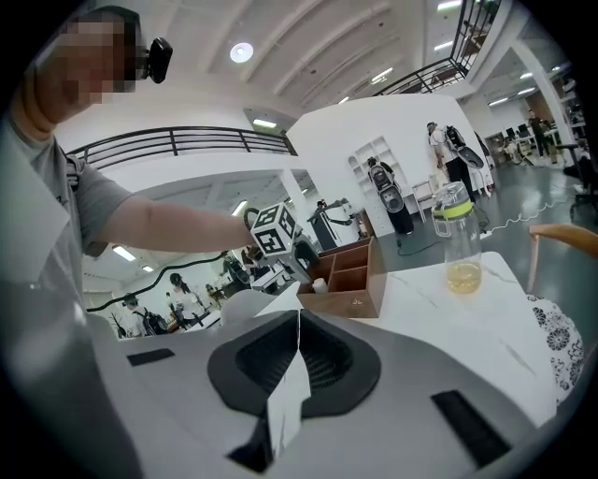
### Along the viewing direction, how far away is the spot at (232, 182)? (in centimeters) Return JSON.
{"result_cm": 293.9}

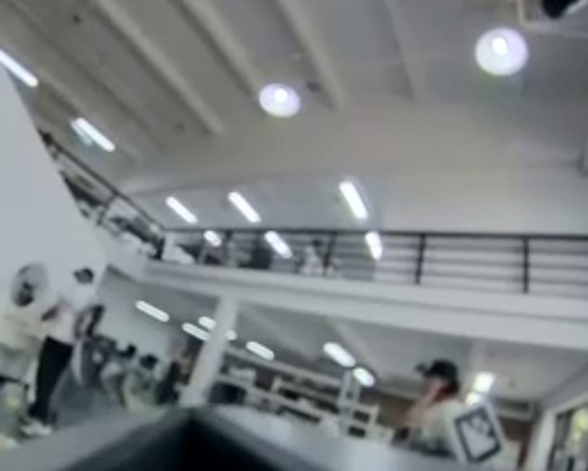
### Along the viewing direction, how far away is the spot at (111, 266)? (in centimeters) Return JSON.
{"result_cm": 582.3}

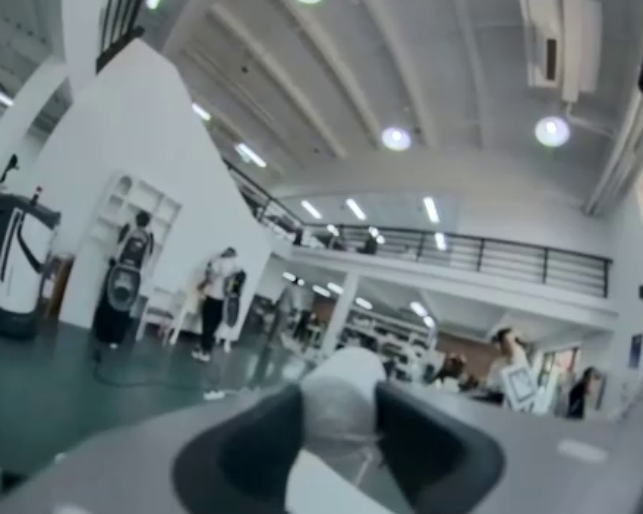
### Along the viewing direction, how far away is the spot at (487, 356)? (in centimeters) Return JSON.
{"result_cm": 594.2}

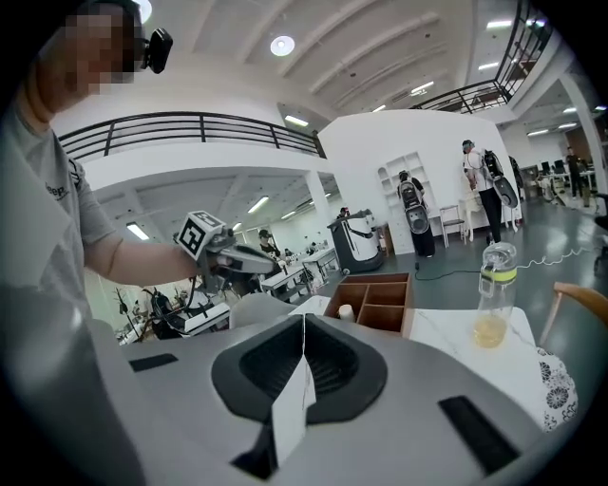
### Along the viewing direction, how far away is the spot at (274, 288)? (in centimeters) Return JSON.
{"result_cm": 204.4}

